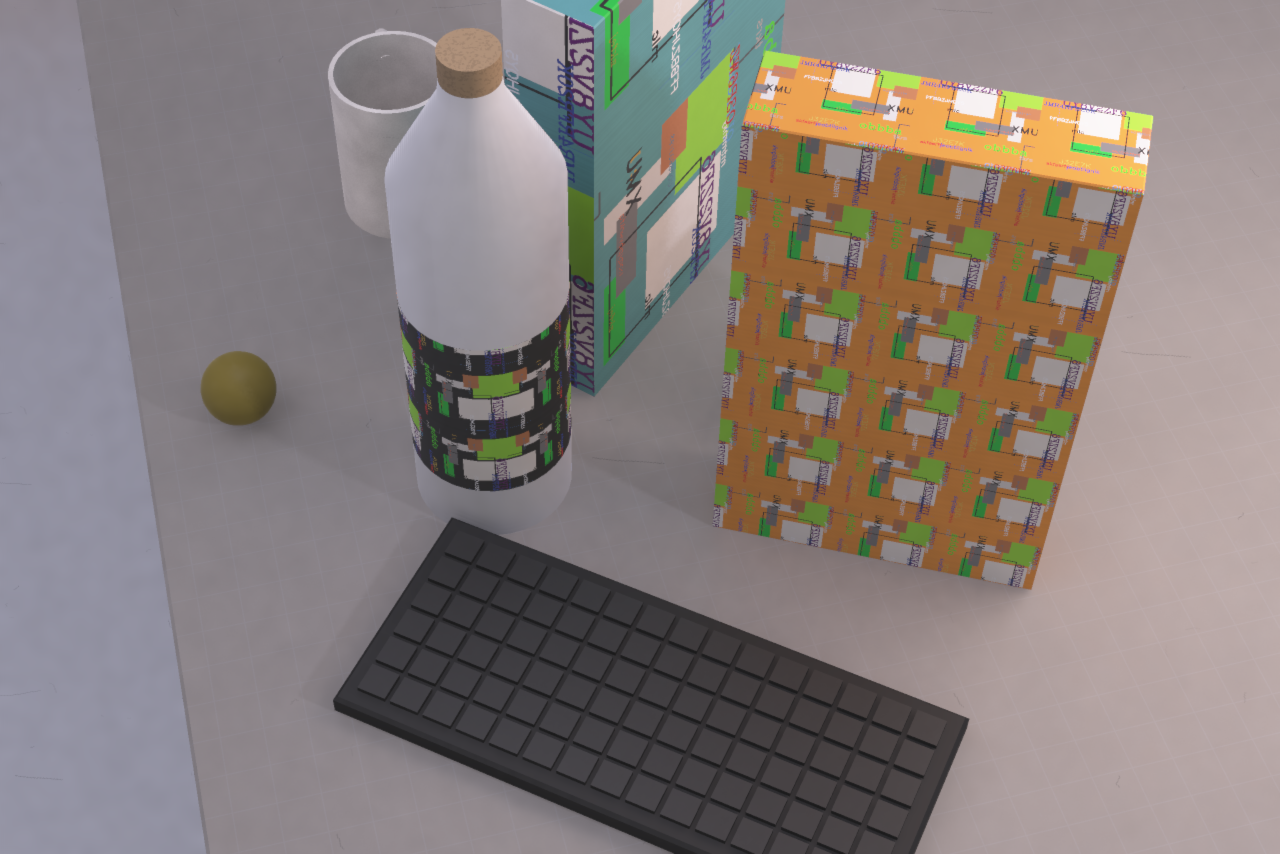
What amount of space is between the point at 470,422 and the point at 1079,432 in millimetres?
367

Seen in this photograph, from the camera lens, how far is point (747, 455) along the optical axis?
3.614ft

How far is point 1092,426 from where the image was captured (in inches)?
47.55

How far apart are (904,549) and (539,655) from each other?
210 mm

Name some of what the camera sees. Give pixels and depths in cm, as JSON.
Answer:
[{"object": "ball", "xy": [238, 388], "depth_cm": 116.6}, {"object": "box", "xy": [916, 311], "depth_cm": 98.8}]

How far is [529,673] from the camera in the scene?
3.526ft

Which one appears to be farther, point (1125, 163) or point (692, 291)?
point (692, 291)

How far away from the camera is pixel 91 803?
2015mm

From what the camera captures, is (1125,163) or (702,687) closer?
(1125,163)

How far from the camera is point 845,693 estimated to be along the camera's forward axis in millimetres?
1070

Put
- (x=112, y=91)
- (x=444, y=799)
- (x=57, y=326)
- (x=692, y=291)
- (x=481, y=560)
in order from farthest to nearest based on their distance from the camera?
(x=57, y=326) > (x=112, y=91) > (x=692, y=291) > (x=481, y=560) > (x=444, y=799)

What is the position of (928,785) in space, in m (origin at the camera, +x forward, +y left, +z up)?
(1.040, -0.145, -0.180)

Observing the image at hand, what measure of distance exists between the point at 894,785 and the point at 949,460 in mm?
168

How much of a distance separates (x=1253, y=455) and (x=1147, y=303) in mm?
126

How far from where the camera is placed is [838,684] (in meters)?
1.07

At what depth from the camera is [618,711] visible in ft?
3.48

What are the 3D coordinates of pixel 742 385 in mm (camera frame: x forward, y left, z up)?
(1059, -52, 21)

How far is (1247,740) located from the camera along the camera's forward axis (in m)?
1.08
